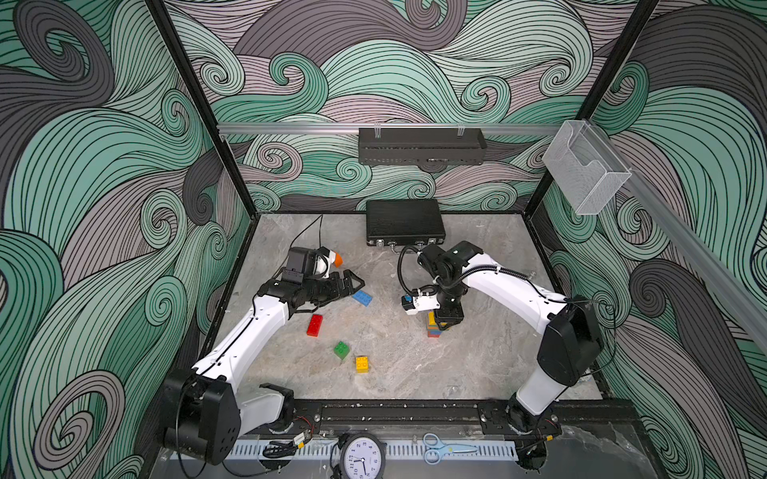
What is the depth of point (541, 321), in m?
0.468
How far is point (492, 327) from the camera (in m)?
0.912
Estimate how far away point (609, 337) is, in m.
0.853
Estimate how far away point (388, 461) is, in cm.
69.6
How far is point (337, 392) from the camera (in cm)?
79.5
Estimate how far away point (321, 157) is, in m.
1.083
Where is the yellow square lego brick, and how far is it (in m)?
(362, 363), 0.807 m
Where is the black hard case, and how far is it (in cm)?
(387, 221), 112.6 cm
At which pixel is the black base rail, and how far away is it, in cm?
(452, 410), 76.9 cm
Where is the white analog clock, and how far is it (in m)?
(363, 456), 0.679 m
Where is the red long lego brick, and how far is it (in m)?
(316, 320), 0.909 m
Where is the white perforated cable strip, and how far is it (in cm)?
(408, 450), 71.1 cm
